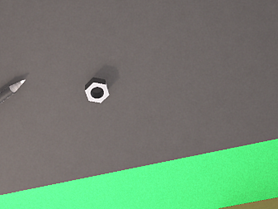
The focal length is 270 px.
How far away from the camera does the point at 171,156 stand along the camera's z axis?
0.52 meters

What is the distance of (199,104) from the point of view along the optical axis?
0.46 meters

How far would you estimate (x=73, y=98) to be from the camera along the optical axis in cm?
40.7

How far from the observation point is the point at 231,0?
1.224ft

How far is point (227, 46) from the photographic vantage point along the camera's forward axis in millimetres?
410

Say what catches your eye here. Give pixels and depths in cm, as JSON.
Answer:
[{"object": "nut", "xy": [98, 95], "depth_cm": 40.4}]

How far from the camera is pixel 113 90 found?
41.3 centimetres

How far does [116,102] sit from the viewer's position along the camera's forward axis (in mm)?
427
